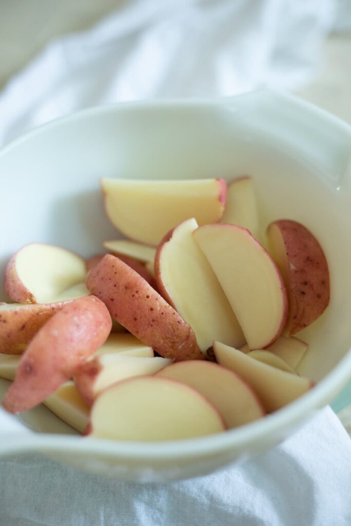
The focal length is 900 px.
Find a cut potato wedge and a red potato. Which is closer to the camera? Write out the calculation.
Cut potato wedge: at (152, 412), depth ≈ 39.6 cm
Red potato: at (161, 205), depth ≈ 50.0 cm
Compare the depths: 39.6 < 50.0
Answer: cut potato wedge
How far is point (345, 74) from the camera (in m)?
0.69
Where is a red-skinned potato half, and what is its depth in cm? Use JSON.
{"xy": [142, 310], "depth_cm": 44.1}
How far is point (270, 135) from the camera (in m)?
0.50
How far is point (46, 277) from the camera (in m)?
0.48
